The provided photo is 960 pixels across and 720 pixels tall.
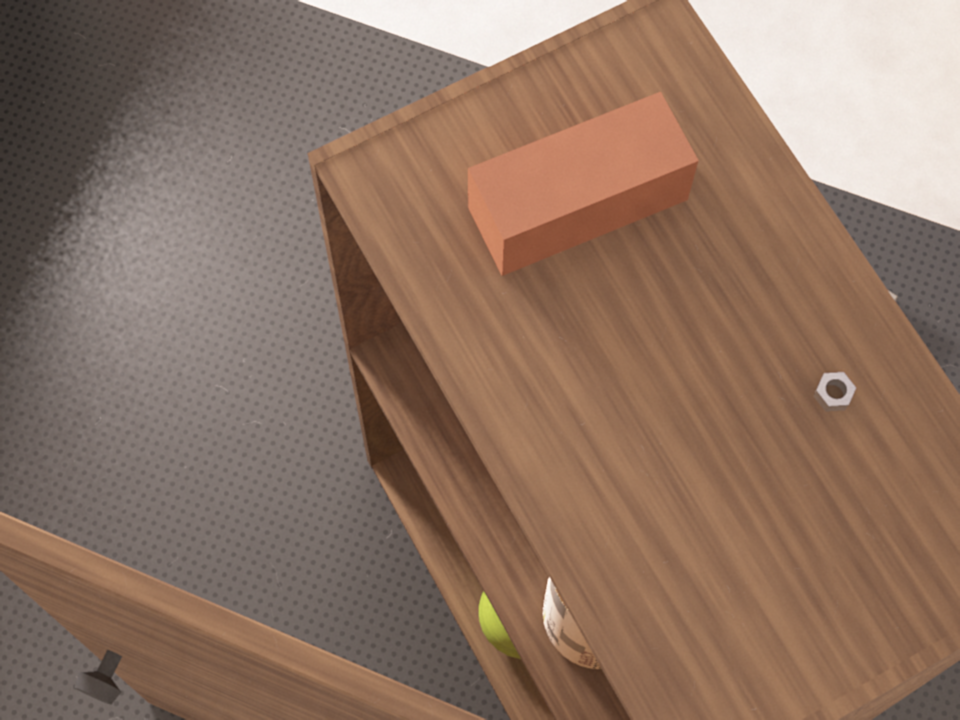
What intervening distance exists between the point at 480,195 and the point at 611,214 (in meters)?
0.065

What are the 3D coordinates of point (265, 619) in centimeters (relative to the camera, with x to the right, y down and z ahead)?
(-16.3, 19.7, 127.4)

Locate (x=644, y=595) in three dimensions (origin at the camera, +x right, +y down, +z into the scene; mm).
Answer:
(74, 106, 757)

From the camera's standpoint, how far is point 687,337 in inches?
31.54

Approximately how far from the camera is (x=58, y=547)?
763 mm

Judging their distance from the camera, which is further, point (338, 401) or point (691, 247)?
point (338, 401)

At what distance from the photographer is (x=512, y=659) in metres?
1.257

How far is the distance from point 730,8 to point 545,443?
1589mm

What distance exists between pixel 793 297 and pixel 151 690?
22.09 inches

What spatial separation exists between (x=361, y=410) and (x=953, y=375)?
1.614 ft

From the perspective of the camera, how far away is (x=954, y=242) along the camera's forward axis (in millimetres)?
1388

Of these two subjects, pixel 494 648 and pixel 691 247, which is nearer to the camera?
pixel 691 247

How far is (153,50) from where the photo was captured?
1.448m

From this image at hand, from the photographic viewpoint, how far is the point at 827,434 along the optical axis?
2.573ft

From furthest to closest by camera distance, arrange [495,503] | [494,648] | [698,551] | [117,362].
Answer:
[117,362] → [494,648] → [495,503] → [698,551]

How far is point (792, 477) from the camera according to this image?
0.777 metres

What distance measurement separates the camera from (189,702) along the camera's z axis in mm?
1104
